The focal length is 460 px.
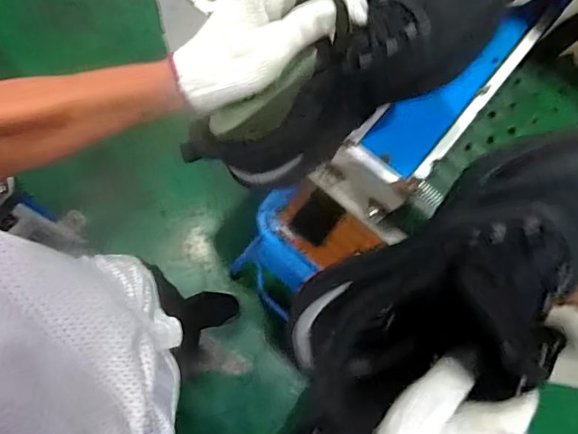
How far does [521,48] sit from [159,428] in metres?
0.636

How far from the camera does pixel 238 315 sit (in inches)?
55.44

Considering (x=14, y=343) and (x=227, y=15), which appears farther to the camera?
(x=227, y=15)

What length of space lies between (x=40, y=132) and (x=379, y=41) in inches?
11.56

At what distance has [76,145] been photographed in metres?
0.396

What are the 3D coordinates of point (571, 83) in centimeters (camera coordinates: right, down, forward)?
(38.0, -18.4, 63.2)

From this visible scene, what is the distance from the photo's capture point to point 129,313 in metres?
0.438

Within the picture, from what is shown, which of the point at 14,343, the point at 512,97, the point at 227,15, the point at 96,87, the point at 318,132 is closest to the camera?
the point at 14,343

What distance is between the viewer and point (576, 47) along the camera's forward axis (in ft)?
1.974

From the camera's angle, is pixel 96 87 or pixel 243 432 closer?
pixel 96 87

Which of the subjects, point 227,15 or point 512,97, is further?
point 512,97

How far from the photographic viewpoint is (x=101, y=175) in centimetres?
143.1

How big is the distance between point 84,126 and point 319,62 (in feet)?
0.683

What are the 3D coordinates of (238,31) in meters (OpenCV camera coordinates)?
(-0.038, -0.137, 0.322)

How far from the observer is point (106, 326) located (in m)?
0.420

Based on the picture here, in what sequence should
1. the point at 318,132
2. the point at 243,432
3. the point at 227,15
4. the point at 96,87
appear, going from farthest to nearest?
the point at 243,432 > the point at 318,132 > the point at 96,87 > the point at 227,15

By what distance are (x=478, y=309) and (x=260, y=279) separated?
1.123 metres

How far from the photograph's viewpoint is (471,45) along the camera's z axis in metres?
0.401

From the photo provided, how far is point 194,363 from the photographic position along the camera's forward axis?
139.0 centimetres

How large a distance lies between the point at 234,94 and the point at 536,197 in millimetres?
233

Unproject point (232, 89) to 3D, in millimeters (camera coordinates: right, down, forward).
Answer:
(-45, -100, 344)

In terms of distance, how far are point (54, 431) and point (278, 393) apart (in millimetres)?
1122

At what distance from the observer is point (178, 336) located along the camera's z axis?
1.913ft
